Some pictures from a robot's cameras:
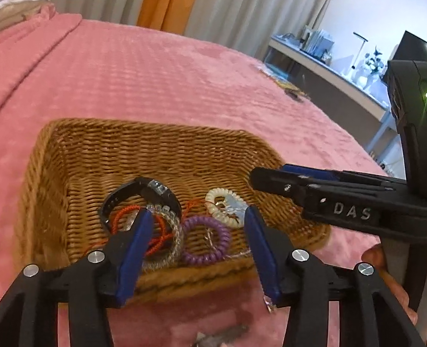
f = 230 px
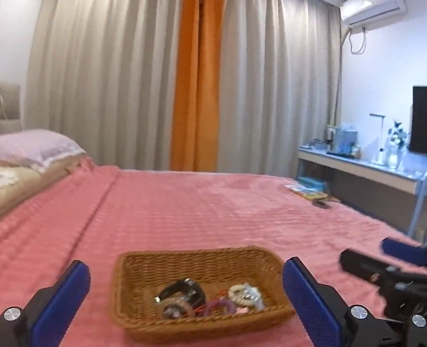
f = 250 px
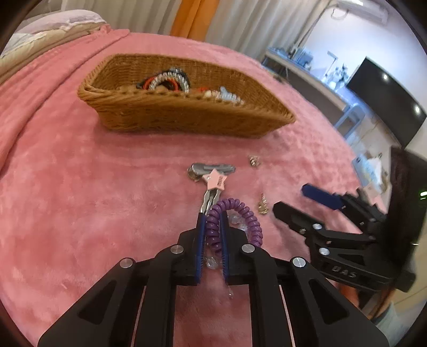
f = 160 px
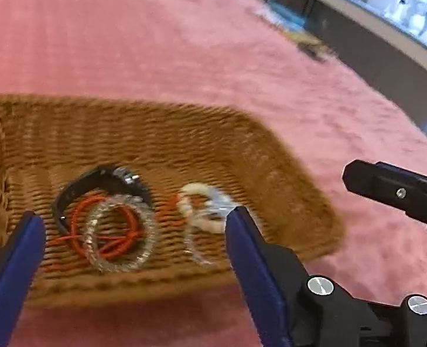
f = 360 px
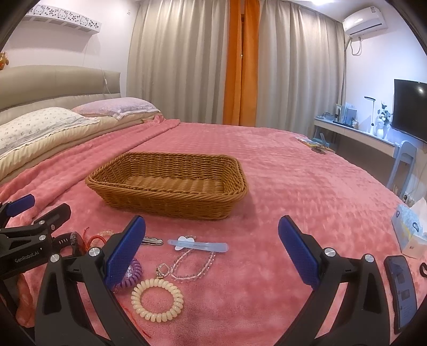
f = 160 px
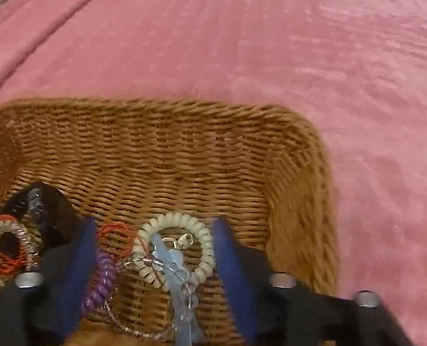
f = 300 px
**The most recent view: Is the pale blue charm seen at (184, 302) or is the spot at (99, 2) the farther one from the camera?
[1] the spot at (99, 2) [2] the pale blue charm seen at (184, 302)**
1

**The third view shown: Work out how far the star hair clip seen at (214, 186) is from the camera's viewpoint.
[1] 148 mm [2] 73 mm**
1

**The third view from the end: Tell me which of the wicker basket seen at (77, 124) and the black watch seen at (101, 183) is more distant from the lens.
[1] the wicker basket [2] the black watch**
1

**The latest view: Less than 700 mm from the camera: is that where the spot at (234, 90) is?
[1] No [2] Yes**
2

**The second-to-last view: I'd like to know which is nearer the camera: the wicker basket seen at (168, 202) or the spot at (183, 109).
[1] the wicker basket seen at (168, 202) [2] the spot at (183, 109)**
1

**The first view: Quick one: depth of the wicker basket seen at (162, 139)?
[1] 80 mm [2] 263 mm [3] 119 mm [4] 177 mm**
2

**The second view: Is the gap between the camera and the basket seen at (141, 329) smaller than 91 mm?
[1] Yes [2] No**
2

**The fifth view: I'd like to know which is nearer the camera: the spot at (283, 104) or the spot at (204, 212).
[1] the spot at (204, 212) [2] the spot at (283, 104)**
1

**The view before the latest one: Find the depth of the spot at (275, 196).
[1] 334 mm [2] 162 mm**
1

